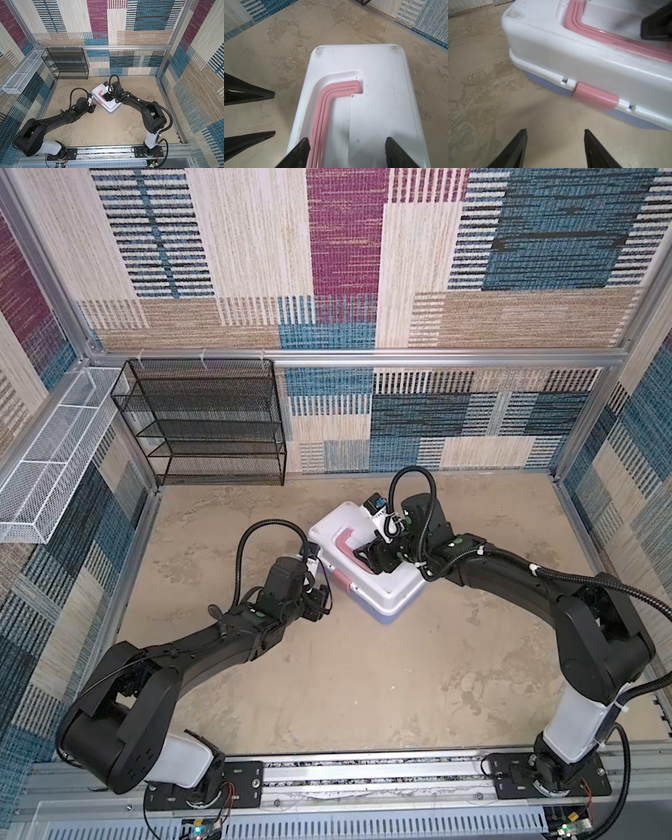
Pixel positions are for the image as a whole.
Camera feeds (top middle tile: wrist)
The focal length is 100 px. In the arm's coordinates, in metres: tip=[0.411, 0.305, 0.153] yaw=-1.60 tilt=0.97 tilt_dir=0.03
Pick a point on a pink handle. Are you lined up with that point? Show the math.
Pink handle: at (322, 106)
Spot straight below the gripper: (346, 145)
Error right in the image ≈ -0.029 m
Error up in the image ≈ 0.039 m
Image right, in the arm's axes = (cos(yaw), sin(yaw)) = (cos(-1.60), sin(-1.60)) = (-0.029, -1.000)
Image up, in the arm's axes = (-sin(yaw), cos(yaw)) = (1.000, -0.029)
Move = error right * image right + error up * image up = -0.029 * (-0.029, -1.000) + 0.039 * (1.000, -0.029) = (0.040, 0.028) m
New position = tip + move = (0.411, 0.305) + (0.040, 0.028) = (0.451, 0.333) m
Length of the move = sqrt(0.040^2 + 0.028^2) = 0.049 m
Lined up (within 0.02 m)? 0.049 >= 0.02, so no
